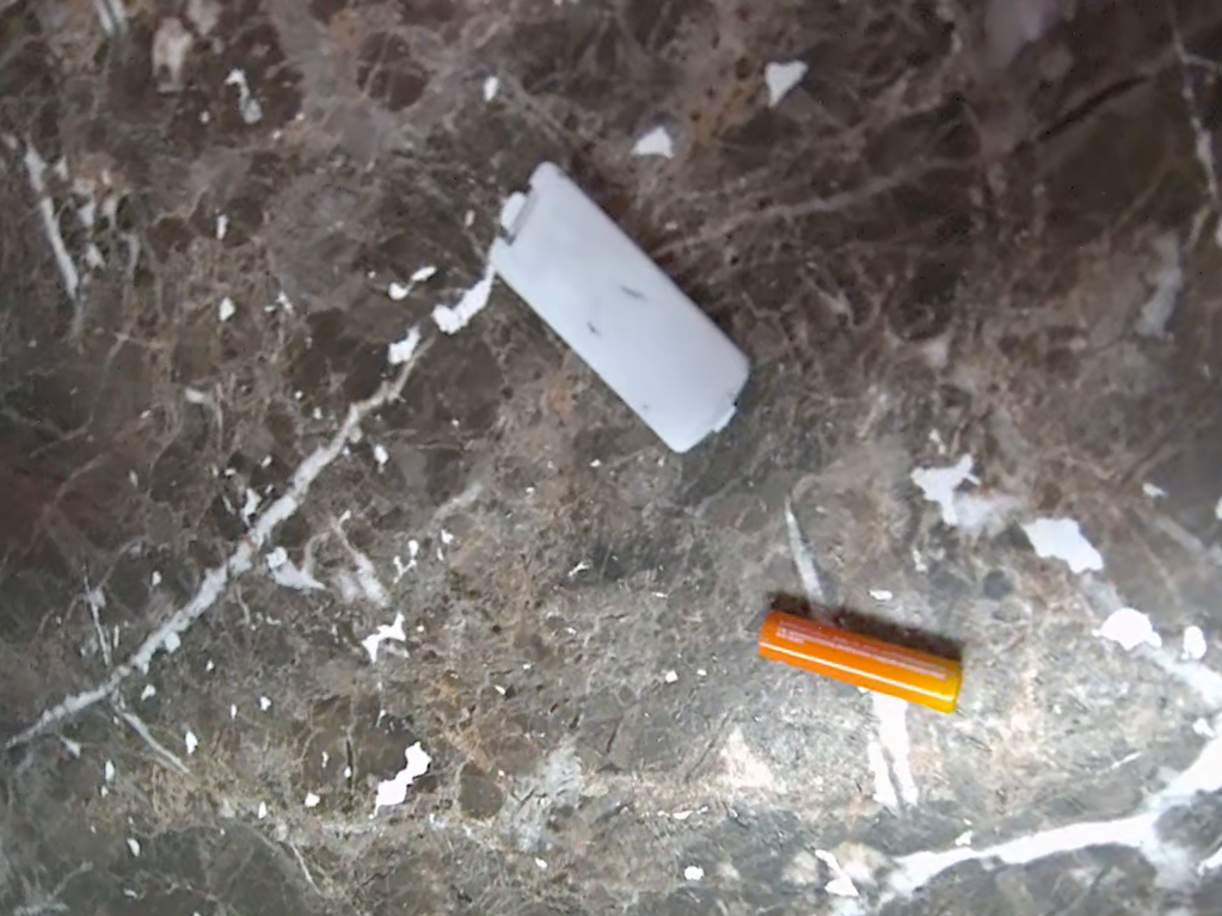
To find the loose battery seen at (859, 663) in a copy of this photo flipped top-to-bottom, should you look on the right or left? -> Right.
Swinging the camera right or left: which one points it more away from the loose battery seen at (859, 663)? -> Left.
